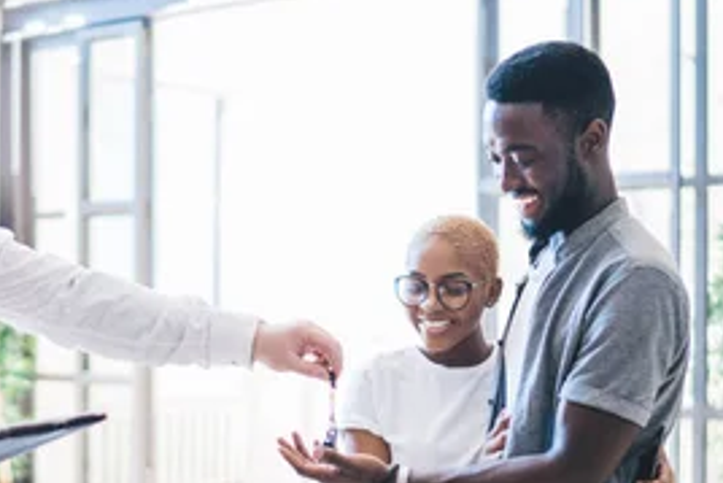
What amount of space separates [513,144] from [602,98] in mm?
116

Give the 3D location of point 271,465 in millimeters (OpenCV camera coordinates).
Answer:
(-591, 1465, 9601)

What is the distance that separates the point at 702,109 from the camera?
16.6 feet

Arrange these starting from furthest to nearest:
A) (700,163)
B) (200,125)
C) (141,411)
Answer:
1. (200,125)
2. (141,411)
3. (700,163)

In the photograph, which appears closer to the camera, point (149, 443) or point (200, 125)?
point (149, 443)

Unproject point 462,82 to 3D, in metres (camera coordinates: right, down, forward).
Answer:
(0.66, -1.04, 9.85)

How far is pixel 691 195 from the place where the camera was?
511 centimetres

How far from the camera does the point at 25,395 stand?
7.09 metres

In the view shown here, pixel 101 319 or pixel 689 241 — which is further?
pixel 689 241

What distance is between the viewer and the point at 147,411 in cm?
646

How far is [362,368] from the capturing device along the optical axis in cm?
217

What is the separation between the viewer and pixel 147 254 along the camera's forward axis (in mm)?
6504

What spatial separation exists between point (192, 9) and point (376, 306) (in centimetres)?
391

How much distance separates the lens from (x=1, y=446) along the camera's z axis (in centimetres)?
157

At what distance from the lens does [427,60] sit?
31.9 feet

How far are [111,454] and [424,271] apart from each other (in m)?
6.54

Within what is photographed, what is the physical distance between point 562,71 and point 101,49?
5.46 metres

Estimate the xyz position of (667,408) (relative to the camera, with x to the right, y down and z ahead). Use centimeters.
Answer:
(35, 19, 171)

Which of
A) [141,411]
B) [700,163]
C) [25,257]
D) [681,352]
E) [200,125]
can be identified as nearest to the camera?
[681,352]

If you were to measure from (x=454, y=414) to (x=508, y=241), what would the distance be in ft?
11.0

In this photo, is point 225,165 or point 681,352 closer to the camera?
point 681,352

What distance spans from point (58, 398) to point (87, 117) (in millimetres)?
1466

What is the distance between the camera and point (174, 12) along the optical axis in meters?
6.50
